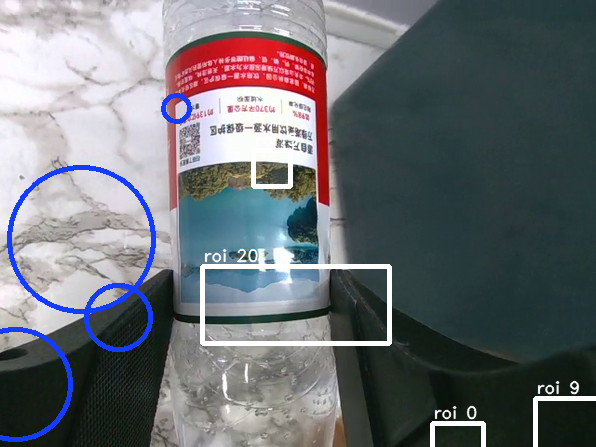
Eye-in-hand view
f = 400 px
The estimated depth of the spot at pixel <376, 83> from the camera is 307 millimeters.
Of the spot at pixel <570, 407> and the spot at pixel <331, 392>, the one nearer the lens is the spot at pixel <570, 407>.
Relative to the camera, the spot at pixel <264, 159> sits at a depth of 125 millimeters.
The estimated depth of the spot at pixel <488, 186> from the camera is 225 millimeters.
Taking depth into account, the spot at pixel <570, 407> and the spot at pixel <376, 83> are 298 millimeters apart.
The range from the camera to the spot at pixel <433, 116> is 259 millimeters.
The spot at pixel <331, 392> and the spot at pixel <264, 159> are 82 millimeters apart.
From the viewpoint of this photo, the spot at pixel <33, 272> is 248 millimeters away.
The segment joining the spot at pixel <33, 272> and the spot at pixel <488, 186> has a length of 279 millimeters.
